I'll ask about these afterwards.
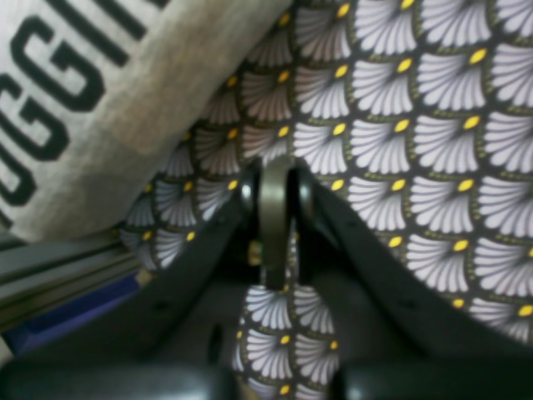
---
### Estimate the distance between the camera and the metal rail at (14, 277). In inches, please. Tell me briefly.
The camera is 9.6 inches from the metal rail at (14, 277).

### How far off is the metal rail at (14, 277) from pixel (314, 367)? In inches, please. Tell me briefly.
Around 9.3 inches.

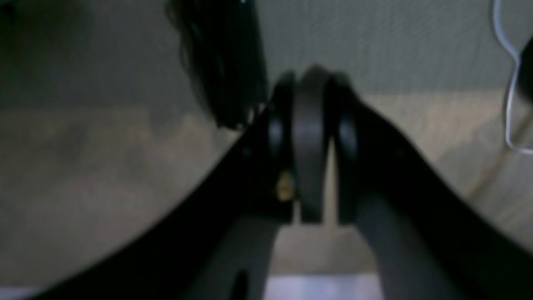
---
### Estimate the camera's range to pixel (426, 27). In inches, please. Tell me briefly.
Looks like 22.7 inches.

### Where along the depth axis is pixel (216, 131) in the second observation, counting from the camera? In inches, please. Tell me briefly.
It's roughly 29.7 inches from the lens.

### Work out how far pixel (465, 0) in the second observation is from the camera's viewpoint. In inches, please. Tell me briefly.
21.3 inches.

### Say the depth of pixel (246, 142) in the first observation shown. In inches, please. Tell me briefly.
Looks like 6.2 inches.

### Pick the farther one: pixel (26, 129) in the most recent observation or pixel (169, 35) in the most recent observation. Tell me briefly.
Pixel (26, 129) in the most recent observation is more distant.

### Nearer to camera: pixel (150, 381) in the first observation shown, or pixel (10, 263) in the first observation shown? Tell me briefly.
Pixel (150, 381) in the first observation shown is in front.

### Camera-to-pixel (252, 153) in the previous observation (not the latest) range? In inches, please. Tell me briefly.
It's roughly 6.2 inches from the lens.

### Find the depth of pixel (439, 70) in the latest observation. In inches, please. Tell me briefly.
It's roughly 24.6 inches from the lens.

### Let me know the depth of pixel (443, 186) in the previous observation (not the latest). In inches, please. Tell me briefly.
Roughly 5.2 inches.

